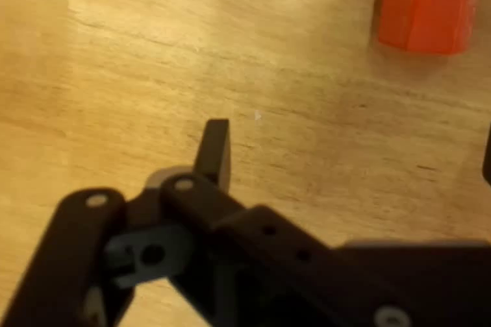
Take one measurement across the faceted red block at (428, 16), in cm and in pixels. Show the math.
Physical size ≈ 4.0 cm
Edges: (375, 11), (472, 21)
Apparent size = √((472 - 375)² + (21 - 11)²) = 98 px
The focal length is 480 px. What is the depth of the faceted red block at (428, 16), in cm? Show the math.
Distance = focal length · physical size / apparent size = 480 · 4.0 / 98 = 19.6 cm
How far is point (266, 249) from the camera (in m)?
0.09
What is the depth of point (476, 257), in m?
0.09
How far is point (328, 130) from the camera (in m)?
0.25
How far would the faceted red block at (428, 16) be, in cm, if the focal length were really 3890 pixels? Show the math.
Distance = focal length · physical size / apparent size = 3890 · 4.0 / 98 = 158.8 cm
